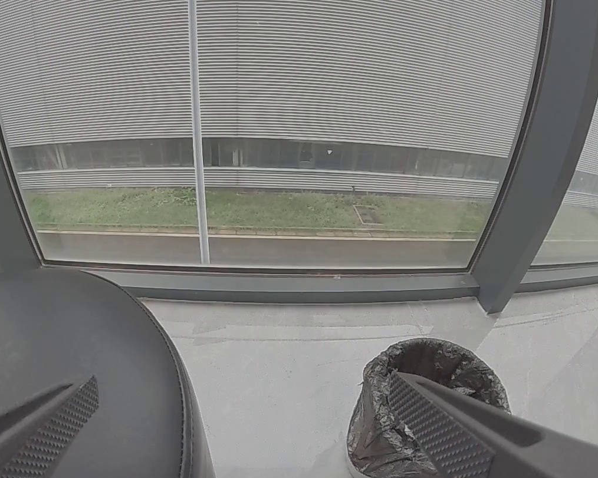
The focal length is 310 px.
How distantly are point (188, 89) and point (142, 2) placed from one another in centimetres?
22.0

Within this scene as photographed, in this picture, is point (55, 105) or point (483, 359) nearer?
point (55, 105)

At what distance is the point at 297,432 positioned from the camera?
567mm

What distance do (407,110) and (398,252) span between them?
421 mm

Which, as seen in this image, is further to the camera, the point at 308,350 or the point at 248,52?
the point at 308,350

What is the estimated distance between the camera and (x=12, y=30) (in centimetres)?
42.3

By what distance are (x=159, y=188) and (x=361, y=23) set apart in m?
0.616

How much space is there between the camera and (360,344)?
0.777m

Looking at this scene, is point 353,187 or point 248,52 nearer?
point 248,52

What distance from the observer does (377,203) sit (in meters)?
0.831

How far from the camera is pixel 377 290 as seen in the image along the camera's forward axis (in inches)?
35.06

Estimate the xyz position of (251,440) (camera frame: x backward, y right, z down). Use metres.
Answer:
(-0.538, -0.080, 0.399)

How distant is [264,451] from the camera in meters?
0.523

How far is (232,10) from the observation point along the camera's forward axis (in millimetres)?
525

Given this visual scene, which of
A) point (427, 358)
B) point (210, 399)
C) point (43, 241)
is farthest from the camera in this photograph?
point (43, 241)

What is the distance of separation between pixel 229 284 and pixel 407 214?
53.9cm

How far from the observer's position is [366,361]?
74.2 cm

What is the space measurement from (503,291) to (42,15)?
1419 millimetres

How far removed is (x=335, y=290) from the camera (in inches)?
34.25

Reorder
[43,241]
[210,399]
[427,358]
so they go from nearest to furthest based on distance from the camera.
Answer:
[427,358] < [210,399] < [43,241]

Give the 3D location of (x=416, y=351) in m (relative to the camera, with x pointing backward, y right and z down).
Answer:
(-0.501, 0.203, 0.189)

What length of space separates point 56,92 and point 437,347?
0.966 metres

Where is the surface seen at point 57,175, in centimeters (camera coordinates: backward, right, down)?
(-64.5, -63.6, -17.0)
